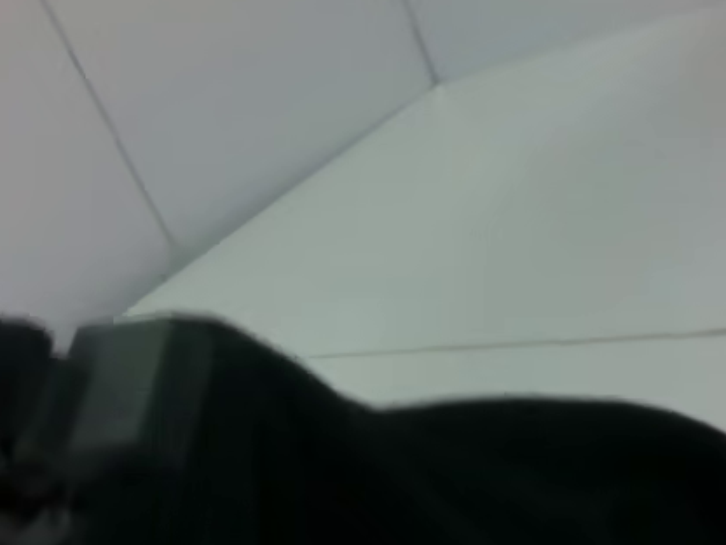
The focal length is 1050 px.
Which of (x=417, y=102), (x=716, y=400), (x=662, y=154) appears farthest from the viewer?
(x=417, y=102)

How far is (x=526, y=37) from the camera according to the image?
1.126 metres

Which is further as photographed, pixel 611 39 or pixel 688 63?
pixel 611 39

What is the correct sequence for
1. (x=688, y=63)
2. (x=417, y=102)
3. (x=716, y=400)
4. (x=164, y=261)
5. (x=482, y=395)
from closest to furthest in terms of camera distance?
(x=716, y=400) < (x=482, y=395) < (x=688, y=63) < (x=164, y=261) < (x=417, y=102)

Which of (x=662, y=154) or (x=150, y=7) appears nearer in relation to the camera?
(x=662, y=154)

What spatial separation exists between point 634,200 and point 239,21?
1.799ft

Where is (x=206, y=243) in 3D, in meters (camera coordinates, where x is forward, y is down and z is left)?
(1.027, -0.028, 0.152)

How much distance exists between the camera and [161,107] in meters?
0.999

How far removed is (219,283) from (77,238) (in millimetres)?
159

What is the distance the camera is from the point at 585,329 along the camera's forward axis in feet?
1.649

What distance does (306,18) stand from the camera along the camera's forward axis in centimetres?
111.5

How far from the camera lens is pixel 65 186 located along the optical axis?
93.3cm

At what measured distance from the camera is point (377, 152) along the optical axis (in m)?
1.059

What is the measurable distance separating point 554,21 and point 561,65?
0.230 feet

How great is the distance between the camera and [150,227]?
987 millimetres

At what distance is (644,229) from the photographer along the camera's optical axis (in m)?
0.586

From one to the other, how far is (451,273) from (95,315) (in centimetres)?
41.5

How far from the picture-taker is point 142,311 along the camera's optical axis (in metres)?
0.889

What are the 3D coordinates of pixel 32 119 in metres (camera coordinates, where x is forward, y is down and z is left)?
(0.916, -0.130, 0.283)

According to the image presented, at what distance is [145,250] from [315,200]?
0.164m

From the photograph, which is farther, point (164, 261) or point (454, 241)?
point (164, 261)

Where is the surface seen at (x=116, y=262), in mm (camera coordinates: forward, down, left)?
(962, -9, 225)

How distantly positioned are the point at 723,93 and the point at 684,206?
199mm
